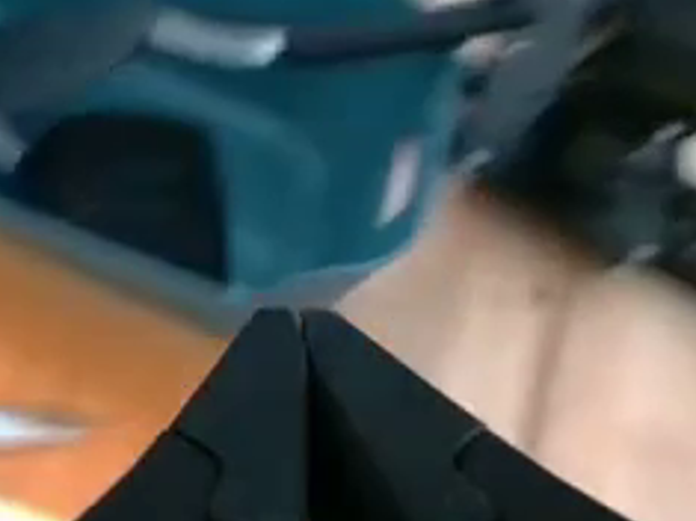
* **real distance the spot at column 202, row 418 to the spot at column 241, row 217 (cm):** 42
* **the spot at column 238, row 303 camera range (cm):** 38
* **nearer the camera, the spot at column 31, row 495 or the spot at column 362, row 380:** spot at column 362, row 380
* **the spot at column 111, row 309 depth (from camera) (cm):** 38
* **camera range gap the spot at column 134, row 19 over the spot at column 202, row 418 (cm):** 34
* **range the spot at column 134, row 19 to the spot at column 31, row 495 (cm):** 21
